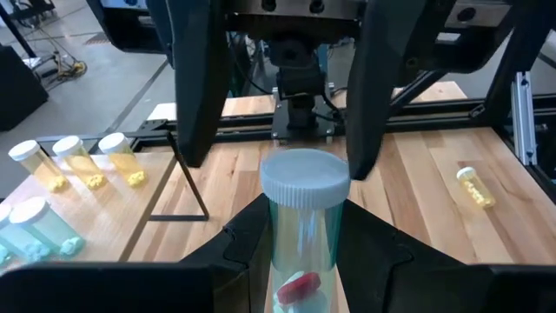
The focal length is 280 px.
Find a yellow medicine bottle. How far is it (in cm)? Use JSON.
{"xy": [68, 148], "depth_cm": 29.6}
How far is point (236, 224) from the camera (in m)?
0.077
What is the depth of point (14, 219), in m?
0.226
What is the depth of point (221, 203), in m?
0.480
